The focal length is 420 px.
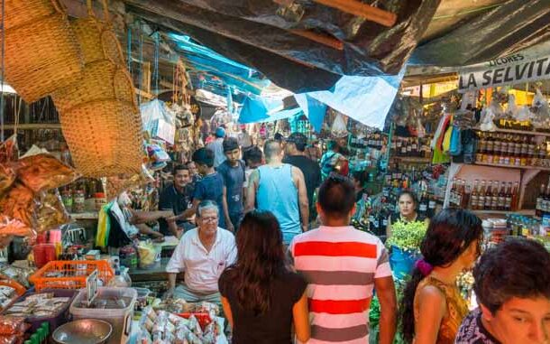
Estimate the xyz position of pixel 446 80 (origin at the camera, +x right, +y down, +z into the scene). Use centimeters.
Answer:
(280, -149, 687)

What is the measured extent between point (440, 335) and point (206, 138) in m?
13.2

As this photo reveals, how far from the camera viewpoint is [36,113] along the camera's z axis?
5562 millimetres

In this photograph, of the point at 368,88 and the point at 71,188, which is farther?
the point at 71,188

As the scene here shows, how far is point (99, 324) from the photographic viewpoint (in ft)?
7.61

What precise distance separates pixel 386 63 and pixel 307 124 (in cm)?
1120

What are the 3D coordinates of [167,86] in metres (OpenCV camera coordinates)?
(-2.10, -1.67, 8.22)

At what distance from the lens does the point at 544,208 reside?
18.1 ft

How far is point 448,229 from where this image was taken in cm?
243

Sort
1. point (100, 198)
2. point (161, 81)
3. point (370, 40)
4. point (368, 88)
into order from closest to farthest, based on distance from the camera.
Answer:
point (370, 40)
point (368, 88)
point (100, 198)
point (161, 81)

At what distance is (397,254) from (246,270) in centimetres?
299

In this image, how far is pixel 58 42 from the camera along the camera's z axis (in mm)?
1667

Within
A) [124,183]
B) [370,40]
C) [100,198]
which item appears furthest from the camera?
[100,198]

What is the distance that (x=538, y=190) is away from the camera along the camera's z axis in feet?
20.1

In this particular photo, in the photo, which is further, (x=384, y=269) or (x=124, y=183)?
(x=124, y=183)

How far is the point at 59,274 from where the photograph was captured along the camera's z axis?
117 inches

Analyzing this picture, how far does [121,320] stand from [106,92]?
1.31 m

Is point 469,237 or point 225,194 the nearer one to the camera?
point 469,237

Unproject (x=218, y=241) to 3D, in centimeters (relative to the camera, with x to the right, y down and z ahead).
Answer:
(-57, 70, 425)

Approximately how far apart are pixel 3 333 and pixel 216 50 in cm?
227

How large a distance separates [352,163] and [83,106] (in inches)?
344

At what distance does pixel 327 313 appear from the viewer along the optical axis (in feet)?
8.72

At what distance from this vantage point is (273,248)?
2.50m
